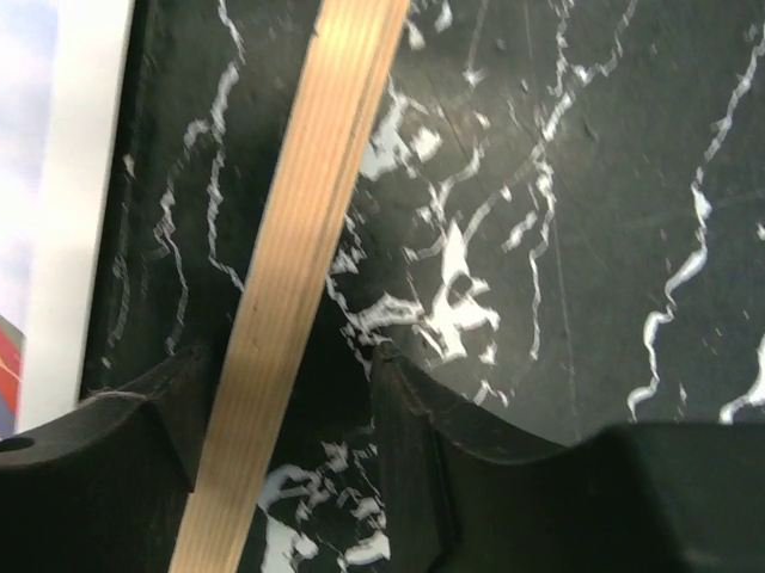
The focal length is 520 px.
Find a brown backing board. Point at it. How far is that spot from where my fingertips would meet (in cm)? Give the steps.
Where the fingertips would meet: pixel (288, 353), depth ≈ 14.9 cm
Brown backing board: pixel (355, 36), depth ≈ 12.2 cm
Ahead = object depth - fingertip depth = 12.2 - 14.9 = -2.7 cm
Right of the fingertips ≈ 1.7 cm
Down from the fingertips ≈ -7.8 cm
Total distance = √(ahead² + right² + down²) = √((-2.7)² + 1.7² + (-7.8)²) = 8.4 cm
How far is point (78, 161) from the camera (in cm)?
13.3
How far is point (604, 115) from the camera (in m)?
0.134
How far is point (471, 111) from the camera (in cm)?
13.4
